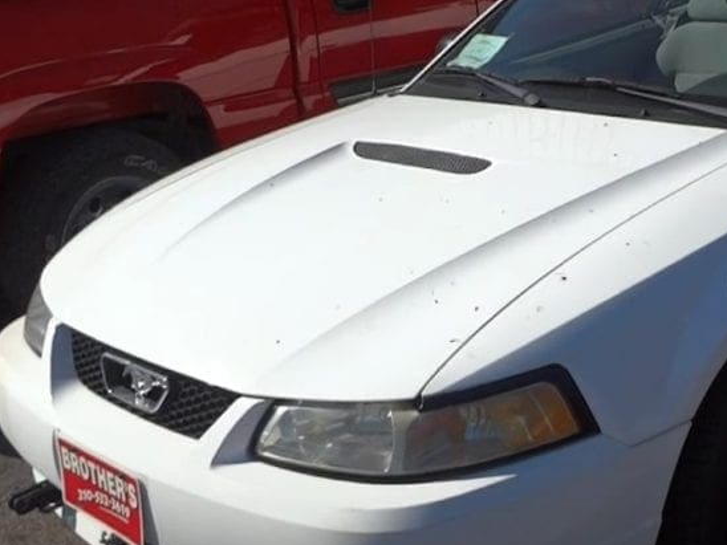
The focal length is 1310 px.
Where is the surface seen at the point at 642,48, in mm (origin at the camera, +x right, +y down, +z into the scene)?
(805, -647, 3732)

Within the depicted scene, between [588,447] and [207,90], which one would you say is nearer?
[588,447]

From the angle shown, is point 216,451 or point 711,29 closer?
point 216,451

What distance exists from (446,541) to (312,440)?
318 millimetres

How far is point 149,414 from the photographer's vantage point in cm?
267

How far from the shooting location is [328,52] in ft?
17.5

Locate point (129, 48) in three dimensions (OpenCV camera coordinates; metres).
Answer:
(-0.82, -0.79, 4.70)

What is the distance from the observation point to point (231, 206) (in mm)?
3235

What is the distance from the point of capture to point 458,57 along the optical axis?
13.6 feet

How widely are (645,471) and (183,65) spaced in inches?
114

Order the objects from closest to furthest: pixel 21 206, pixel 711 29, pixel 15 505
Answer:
pixel 15 505 < pixel 711 29 < pixel 21 206

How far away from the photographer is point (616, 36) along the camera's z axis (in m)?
3.83

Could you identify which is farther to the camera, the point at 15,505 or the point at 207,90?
the point at 207,90

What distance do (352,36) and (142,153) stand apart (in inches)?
41.1

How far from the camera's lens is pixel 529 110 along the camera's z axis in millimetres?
3603

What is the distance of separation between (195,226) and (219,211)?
0.30ft

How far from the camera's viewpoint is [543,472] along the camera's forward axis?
237 cm

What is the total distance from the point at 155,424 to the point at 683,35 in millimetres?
1963

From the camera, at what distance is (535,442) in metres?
2.40

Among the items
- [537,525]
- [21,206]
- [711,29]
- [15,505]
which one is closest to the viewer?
[537,525]

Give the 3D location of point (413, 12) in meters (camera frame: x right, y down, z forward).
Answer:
(0.22, -1.12, 5.64)

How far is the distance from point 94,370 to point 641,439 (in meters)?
1.18

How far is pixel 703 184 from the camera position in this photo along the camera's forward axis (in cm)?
290
